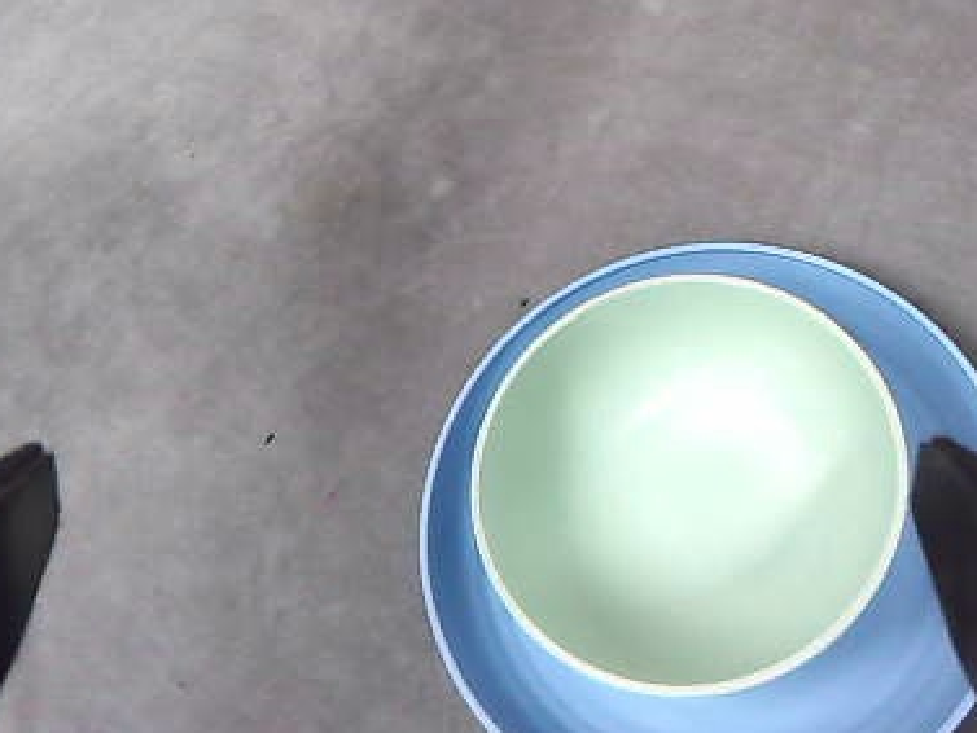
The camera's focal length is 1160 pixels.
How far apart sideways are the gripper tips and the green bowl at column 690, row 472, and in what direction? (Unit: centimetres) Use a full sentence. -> The arm's lateral step to align the jaws with the green bowl at column 690, row 472 is 7.3 centimetres right.
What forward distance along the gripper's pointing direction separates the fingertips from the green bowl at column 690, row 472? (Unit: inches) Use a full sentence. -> Along the gripper's pointing direction, the green bowl at column 690, row 472 lies ahead of the fingertips by 9.9 inches.
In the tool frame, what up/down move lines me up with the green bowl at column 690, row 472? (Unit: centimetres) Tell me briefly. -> Move the gripper 17.1 centimetres down.
